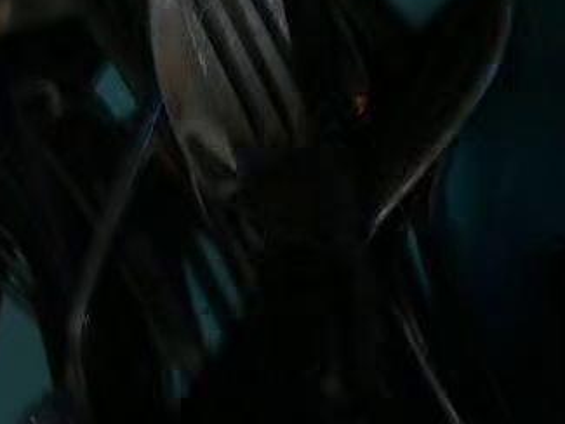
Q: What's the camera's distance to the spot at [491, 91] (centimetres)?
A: 12.1 centimetres
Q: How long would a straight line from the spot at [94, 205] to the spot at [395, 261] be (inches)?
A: 3.0 inches
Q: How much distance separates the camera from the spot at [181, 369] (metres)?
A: 0.140 metres
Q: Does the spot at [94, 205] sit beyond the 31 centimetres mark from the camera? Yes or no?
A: no
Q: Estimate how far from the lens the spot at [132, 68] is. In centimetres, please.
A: 15.0 centimetres
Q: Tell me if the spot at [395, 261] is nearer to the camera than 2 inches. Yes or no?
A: no
